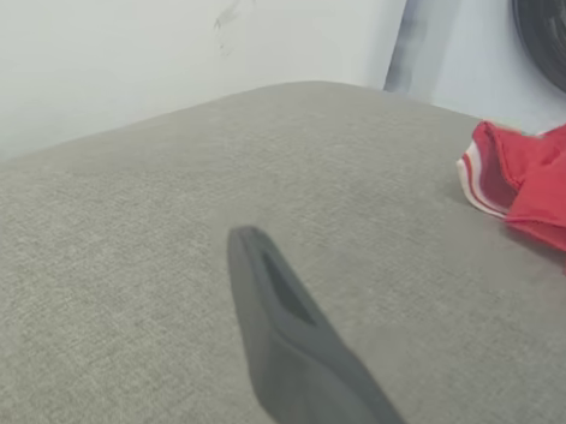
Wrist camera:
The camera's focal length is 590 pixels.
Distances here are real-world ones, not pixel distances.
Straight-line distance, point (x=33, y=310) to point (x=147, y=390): 6.3 centimetres.
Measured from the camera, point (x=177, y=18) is 70.3 centimetres away.
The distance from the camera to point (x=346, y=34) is 104.8 centimetres.
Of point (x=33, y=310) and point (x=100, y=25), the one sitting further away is point (x=100, y=25).
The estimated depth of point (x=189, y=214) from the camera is 32.1 centimetres.
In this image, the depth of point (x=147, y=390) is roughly 20.5 centimetres.
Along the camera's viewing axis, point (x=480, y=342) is 27.0 centimetres out.
